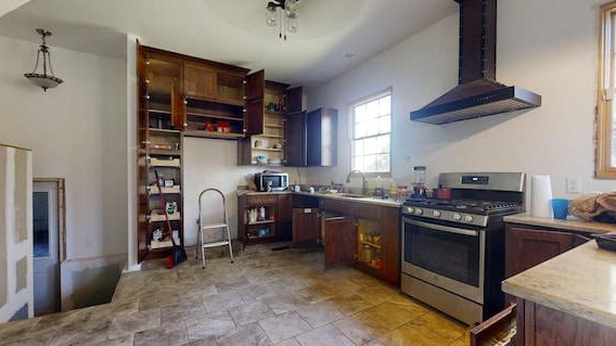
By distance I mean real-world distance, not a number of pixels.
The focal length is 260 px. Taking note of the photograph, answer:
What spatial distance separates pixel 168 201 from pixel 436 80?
401cm

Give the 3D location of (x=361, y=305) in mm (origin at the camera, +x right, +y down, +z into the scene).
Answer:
(492, 1200, 2325)

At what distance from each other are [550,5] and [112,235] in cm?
561

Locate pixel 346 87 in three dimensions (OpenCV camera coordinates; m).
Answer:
(0.64, -1.41, 4.30)

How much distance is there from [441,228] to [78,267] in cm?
462

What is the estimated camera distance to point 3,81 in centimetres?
343

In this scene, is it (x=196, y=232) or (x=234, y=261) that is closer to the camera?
(x=234, y=261)

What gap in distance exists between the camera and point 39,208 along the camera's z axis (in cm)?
358

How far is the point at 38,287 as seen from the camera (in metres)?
3.49

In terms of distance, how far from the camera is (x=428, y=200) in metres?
2.53

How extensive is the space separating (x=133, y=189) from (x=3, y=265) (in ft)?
4.01

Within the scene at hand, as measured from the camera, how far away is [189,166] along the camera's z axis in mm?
4416

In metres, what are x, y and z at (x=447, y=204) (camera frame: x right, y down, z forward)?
(1.20, 0.27, 2.19)

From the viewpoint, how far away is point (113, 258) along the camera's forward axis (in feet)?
12.7

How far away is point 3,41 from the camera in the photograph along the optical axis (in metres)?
3.42

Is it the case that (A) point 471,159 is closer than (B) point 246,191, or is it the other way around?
(A) point 471,159

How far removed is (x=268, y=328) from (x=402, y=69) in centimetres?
318

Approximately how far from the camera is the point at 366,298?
2.45 meters

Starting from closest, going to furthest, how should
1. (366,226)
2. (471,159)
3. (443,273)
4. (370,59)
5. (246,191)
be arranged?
(443,273) < (471,159) < (366,226) < (370,59) < (246,191)

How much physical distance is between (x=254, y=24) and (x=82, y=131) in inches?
115

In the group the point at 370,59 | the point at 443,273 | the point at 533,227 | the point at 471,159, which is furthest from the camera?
the point at 370,59

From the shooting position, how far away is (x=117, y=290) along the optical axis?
2.75 meters

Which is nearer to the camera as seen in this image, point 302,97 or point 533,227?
point 533,227
